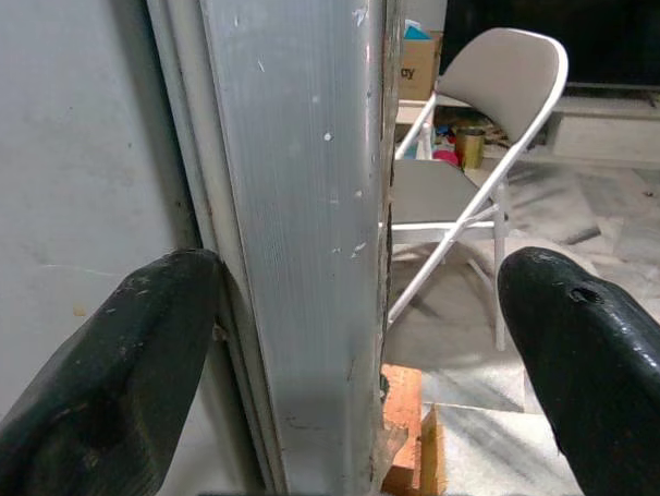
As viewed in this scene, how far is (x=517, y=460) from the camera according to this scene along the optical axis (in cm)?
90.1

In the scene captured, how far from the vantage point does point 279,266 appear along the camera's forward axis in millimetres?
96

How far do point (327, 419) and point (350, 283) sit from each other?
0.140 feet

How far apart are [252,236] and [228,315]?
0.086ft

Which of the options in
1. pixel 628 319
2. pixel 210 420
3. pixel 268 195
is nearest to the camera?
pixel 628 319

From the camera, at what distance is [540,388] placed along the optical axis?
8.4 cm

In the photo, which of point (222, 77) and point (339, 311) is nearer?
point (222, 77)

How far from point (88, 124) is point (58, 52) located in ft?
0.04

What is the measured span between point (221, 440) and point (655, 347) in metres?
0.13

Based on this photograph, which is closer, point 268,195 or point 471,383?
point 268,195

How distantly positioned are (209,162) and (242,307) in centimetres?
3.6

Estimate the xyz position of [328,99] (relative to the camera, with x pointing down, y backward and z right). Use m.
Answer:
(-0.026, -0.078, 0.000)

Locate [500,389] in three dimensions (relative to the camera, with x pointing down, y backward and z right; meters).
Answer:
(0.325, -1.003, 0.390)

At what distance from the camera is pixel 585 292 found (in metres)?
0.07

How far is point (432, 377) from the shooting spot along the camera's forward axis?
1021 mm

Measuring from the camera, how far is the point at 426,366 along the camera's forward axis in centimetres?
104.0

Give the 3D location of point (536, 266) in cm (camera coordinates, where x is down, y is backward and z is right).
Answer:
(0.4, -9.1, 4.3)

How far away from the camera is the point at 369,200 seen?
0.315 ft

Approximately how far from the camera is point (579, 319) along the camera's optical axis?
0.07 m

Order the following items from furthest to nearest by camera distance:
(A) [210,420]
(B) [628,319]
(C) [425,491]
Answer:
(C) [425,491] > (A) [210,420] > (B) [628,319]

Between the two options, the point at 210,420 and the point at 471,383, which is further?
the point at 471,383

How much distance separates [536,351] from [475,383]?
1.01m

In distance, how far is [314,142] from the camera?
8.2 cm
